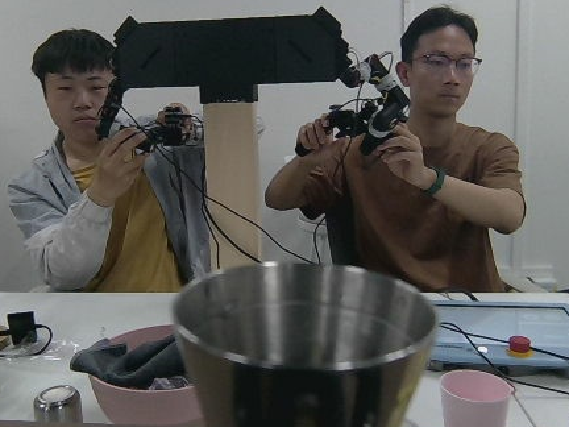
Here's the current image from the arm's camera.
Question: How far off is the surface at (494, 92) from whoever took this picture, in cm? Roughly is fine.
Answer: I'd say 235 cm.

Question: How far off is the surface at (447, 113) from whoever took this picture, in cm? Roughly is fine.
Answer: I'd say 151 cm.

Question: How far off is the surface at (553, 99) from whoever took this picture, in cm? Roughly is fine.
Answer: I'd say 236 cm.

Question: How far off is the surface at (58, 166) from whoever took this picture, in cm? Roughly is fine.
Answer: I'd say 145 cm.

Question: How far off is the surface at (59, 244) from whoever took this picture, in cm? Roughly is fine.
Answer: I'd say 131 cm.

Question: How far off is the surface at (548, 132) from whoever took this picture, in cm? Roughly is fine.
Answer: I'd say 238 cm.

